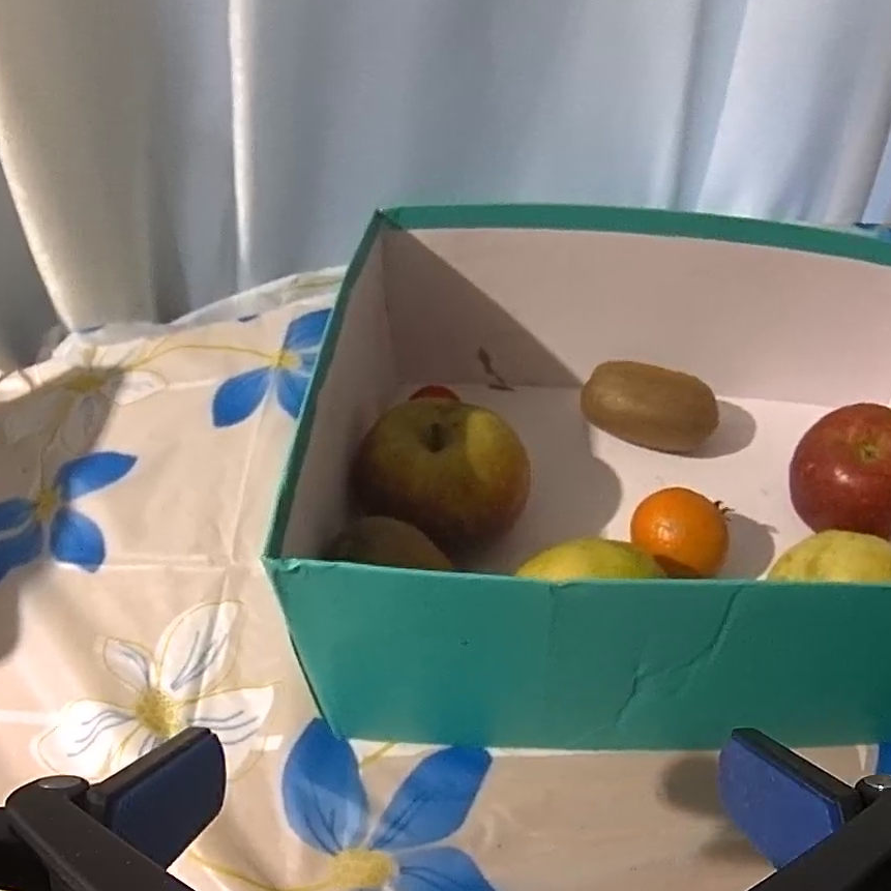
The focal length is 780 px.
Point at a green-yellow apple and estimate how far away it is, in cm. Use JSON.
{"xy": [441, 465], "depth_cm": 28.7}
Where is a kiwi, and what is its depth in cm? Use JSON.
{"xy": [659, 408], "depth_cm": 34.2}
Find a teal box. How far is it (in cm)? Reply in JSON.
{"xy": [504, 305], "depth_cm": 36.0}
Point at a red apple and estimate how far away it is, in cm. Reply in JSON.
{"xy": [860, 465], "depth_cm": 29.9}
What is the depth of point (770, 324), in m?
0.353
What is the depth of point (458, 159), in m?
0.466
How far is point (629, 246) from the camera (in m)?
0.329
